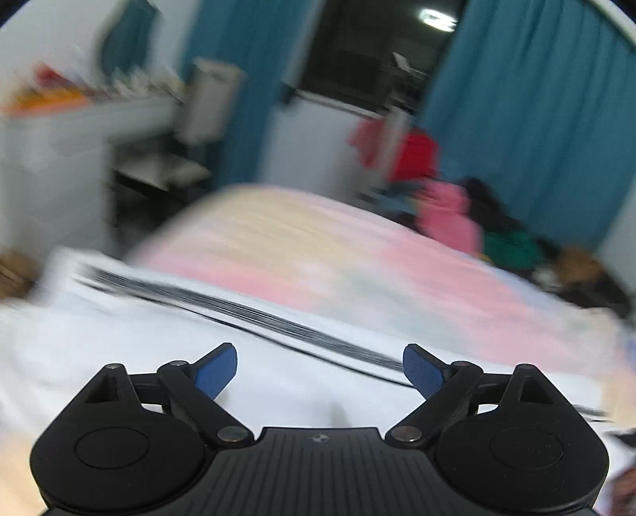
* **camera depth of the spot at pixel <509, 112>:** 1.32 metres
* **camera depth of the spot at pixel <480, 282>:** 0.60 metres
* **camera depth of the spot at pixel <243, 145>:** 1.73 metres
